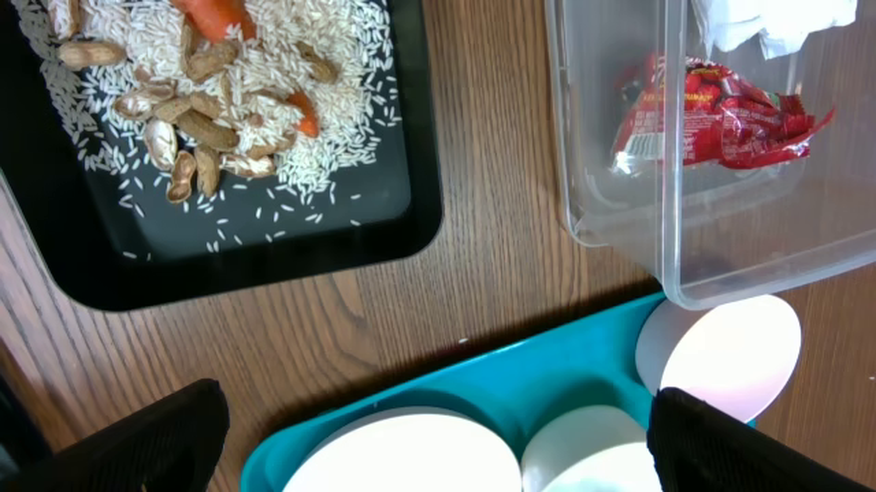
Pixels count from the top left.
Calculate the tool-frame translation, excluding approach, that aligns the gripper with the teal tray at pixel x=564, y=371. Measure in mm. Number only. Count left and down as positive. [-96, 165]
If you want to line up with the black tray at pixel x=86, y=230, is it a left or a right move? left
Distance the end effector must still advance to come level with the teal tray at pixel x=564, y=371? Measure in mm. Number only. 196
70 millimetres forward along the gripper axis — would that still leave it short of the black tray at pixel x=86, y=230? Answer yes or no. yes
